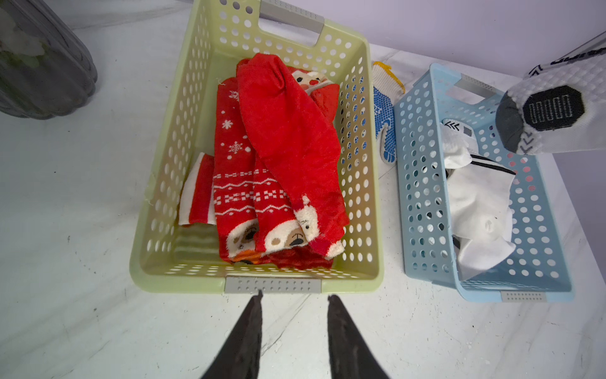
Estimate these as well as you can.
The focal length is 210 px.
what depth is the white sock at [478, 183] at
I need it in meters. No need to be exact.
0.30
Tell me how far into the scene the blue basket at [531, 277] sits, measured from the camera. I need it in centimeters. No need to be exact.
32
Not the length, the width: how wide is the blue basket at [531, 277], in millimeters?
224
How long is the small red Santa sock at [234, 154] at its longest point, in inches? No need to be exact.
8
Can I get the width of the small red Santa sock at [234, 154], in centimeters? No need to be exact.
4
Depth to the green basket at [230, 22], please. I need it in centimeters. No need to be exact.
26
